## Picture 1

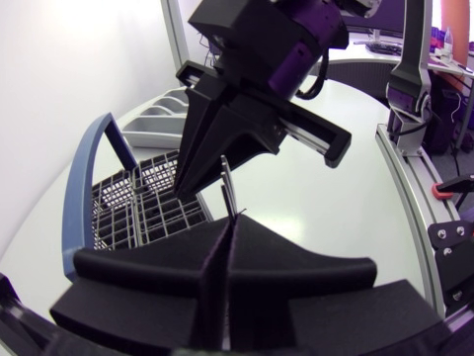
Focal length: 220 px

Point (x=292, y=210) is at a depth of 34 cm.
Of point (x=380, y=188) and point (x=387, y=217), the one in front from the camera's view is point (x=387, y=217).
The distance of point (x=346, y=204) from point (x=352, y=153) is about 14 cm.
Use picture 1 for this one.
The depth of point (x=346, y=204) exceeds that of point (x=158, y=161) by 5 cm.
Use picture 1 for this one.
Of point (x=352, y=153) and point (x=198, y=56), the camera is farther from point (x=198, y=56).
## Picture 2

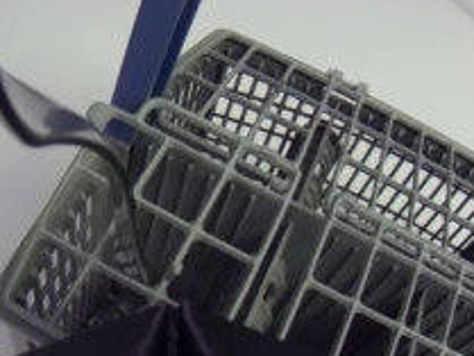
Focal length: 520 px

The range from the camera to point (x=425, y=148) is 20 cm.
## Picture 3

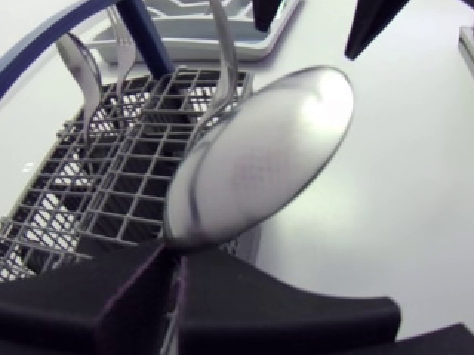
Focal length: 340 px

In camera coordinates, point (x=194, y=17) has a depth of 53 cm.
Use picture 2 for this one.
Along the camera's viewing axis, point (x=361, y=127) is 19 cm out.
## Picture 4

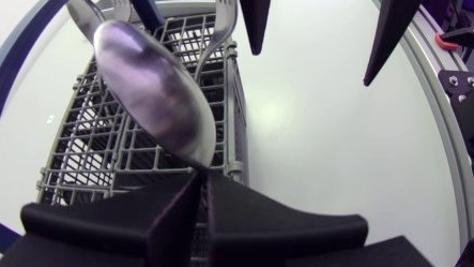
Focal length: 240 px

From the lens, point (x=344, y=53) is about 32 cm away.
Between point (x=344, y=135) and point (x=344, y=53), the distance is 14 cm.
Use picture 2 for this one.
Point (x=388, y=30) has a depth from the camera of 52 cm.
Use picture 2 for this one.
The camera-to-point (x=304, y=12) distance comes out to 49 cm.
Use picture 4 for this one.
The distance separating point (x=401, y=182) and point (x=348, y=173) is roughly 7 cm.
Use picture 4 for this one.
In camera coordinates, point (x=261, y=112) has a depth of 29 cm.
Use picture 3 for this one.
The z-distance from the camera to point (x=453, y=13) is 48 cm.
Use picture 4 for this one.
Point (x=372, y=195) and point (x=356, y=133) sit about 7 cm from each other.
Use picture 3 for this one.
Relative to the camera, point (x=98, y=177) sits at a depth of 20 cm.
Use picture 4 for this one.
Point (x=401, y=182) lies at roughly 21 cm from the camera.
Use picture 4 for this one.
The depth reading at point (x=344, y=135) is 25 cm.
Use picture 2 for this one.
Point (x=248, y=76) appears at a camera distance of 19 cm.
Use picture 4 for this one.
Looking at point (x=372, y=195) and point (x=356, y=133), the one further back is point (x=356, y=133).
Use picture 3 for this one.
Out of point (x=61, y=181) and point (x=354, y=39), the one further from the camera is point (x=61, y=181).
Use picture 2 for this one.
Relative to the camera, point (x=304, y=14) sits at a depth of 49 cm.
